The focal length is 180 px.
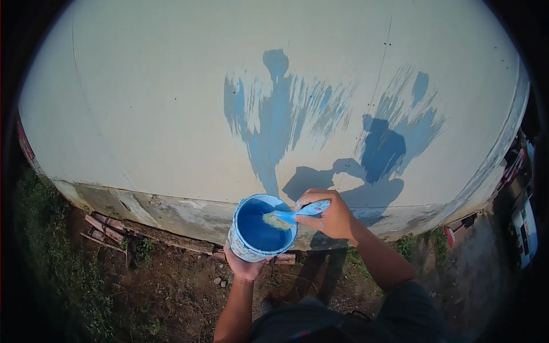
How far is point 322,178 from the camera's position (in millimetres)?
748

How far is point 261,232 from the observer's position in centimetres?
48.9

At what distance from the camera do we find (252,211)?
48.1cm

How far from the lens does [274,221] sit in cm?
41.7

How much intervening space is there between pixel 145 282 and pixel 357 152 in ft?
6.600

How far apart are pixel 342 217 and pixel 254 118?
1.323 ft

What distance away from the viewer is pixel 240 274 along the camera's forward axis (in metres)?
0.447

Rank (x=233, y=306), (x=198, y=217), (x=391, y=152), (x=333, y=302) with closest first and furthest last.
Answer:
1. (x=233, y=306)
2. (x=391, y=152)
3. (x=198, y=217)
4. (x=333, y=302)

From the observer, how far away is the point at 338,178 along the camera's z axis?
746mm

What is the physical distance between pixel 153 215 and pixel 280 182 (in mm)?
1087

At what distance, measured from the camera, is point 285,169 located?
0.719 m

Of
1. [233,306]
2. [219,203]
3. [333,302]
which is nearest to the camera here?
[233,306]

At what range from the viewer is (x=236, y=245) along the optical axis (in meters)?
0.423

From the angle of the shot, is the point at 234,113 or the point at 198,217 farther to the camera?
the point at 198,217

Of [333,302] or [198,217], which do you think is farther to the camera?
[333,302]

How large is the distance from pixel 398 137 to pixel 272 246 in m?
0.618

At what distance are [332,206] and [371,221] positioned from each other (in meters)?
0.919

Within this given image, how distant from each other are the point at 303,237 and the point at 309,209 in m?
0.977

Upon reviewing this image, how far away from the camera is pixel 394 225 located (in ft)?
3.724

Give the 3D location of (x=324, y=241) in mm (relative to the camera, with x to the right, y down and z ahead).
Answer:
(382, 530, 1335)

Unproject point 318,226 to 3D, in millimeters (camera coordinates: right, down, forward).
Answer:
(78, 95, 324)

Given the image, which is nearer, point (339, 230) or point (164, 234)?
point (339, 230)

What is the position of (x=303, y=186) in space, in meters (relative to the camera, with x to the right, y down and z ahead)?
(0.116, 0.041, 0.785)
